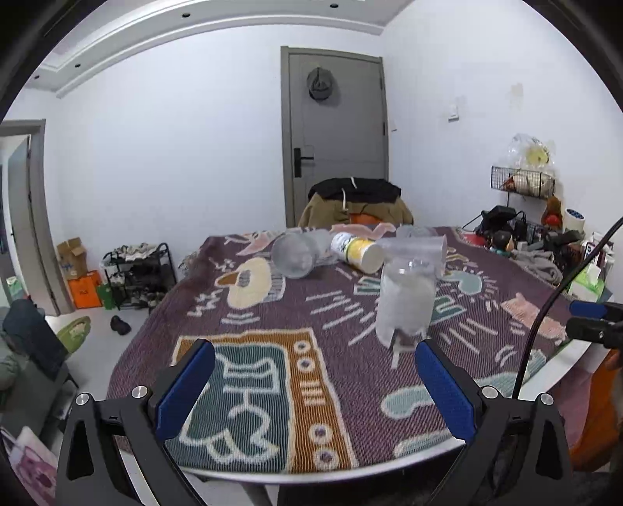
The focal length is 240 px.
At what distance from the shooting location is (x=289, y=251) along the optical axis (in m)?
0.459

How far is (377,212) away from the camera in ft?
4.083

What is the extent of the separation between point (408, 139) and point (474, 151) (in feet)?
2.279

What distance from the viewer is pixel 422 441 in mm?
153

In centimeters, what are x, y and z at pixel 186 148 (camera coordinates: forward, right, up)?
(151.6, -99.8, 95.9)

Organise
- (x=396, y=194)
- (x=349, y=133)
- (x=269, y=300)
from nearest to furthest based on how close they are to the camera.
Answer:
(x=269, y=300) → (x=396, y=194) → (x=349, y=133)

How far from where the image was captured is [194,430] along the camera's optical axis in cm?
16.3

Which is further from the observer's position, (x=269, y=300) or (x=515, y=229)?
(x=515, y=229)

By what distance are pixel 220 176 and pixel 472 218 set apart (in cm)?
175.4

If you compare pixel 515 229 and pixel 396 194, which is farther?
pixel 396 194

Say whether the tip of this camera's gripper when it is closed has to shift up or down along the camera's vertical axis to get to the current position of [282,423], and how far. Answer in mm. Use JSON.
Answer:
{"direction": "down", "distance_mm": 103}

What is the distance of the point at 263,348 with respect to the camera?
28.0 cm

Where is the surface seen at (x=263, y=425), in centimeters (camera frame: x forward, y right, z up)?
(17.9, -4.5, -13.9)

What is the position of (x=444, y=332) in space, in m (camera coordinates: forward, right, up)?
(0.291, 0.183, -0.086)

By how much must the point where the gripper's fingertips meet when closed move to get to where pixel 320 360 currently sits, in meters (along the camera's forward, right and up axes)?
(0.130, 0.008, -0.068)

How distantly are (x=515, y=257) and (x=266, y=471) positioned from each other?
0.745m

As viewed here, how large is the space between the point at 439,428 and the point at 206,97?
2.156 metres

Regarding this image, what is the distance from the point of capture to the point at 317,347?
0.921 ft

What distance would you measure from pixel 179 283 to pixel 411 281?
35.8 cm

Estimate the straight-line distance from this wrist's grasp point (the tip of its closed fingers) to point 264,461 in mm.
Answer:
124

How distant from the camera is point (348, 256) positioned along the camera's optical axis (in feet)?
1.595

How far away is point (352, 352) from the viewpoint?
27.2 centimetres

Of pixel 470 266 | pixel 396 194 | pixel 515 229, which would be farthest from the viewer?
pixel 396 194

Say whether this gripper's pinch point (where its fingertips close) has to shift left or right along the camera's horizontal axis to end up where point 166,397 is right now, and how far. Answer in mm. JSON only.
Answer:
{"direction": "left", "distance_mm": 49}

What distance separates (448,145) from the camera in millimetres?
1120

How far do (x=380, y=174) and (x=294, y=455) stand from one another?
2.115 m

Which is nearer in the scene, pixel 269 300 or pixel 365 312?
pixel 365 312
